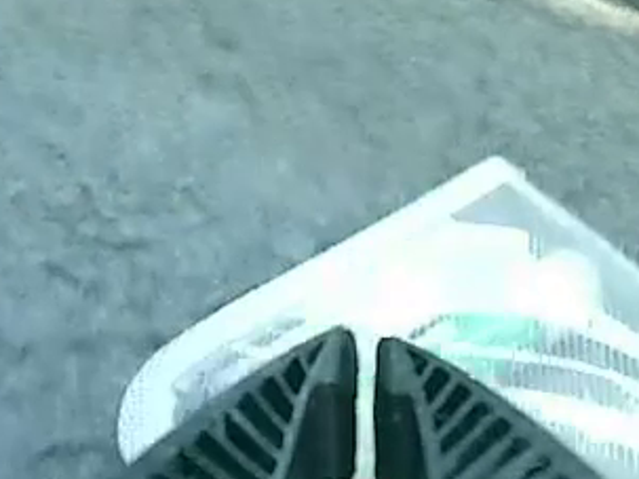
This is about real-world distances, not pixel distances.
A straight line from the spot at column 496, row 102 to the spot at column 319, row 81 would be 2.3 inches long.
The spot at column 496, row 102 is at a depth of 12.0 inches.
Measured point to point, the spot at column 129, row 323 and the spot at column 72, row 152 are 2.6 inches apart.
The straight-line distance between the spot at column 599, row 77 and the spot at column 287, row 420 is 9.5 inches.
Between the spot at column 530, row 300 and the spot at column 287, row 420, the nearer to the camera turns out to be the spot at column 287, row 420.
